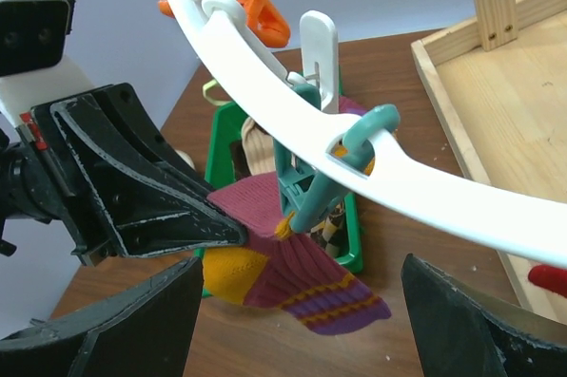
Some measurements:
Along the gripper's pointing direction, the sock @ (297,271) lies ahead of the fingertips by 5 centimetres.
